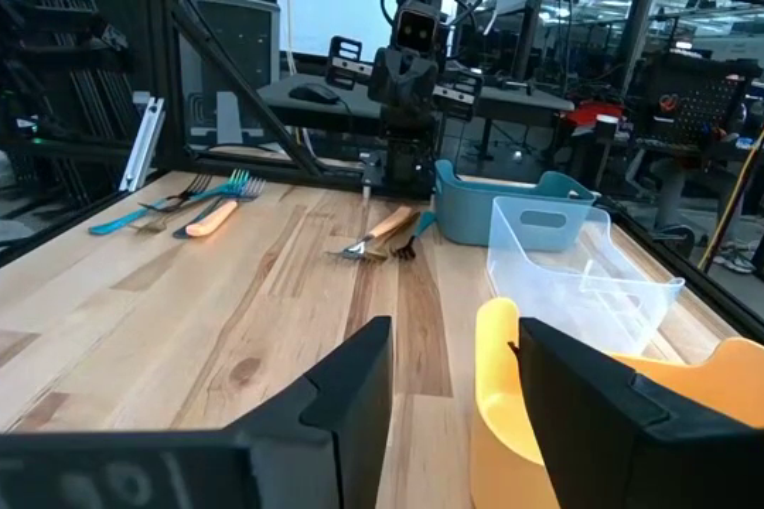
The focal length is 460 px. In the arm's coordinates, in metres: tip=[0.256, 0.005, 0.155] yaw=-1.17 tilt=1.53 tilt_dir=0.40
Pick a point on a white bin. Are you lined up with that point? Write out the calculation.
White bin: at (573, 283)
Going straight down, the gripper lands: below the image
Gap right in the image: about 0.130 m
Gap up in the image: about 0.242 m
Image right, in the arm's axes = (cos(yaw), sin(yaw)) = (cos(-1.17), sin(-1.17)) = (0.390, -0.921)
Image up, in the arm's axes = (-sin(yaw), cos(yaw)) = (0.921, 0.390)
Move = gap right * image right + gap up * image up = 0.130 * (0.390, -0.921) + 0.242 * (0.921, 0.390) = (0.274, -0.025) m
New position = tip + move = (0.256, 0.005) + (0.274, -0.025) = (0.530, -0.020) m
Distance to move = sqrt(0.274^2 + (-0.025)^2) = 0.275 m
Lined up (within 0.02 m)? 0.275 >= 0.02, so no
